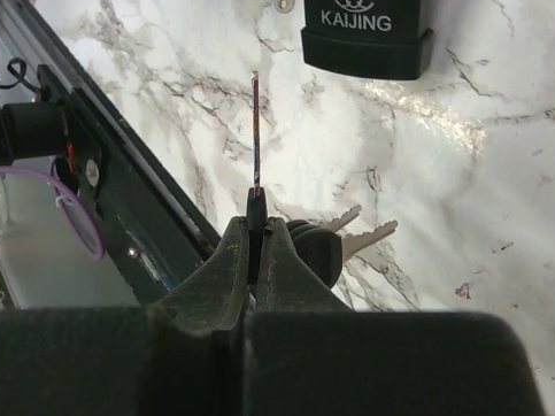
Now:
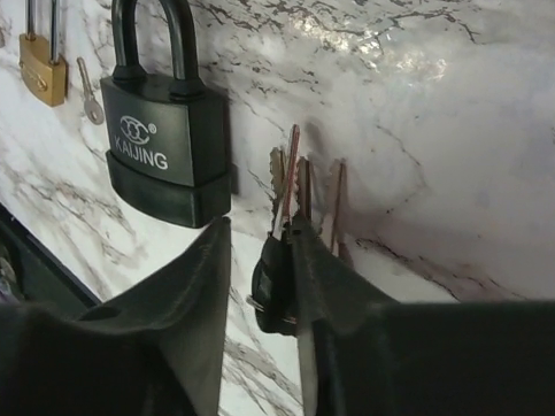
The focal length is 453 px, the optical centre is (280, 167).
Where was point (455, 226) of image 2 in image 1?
out of view
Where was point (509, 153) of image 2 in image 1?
out of view
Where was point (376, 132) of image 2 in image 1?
out of view
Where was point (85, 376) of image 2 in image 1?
on the gripper
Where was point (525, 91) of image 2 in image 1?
out of view
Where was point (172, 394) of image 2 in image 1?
on the gripper
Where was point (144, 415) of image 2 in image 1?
on the gripper
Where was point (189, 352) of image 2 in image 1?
on the gripper
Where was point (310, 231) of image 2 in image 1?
on the gripper
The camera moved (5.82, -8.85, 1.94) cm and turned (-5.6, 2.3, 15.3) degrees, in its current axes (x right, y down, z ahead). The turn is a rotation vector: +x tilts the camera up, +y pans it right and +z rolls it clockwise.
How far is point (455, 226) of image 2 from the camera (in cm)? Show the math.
Match in image 1: out of view, so can't triangulate
Estimated depth ≈ 12.7 cm
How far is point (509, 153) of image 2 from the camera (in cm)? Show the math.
Match in image 1: out of view, so can't triangulate
Estimated depth ≈ 11.0 cm
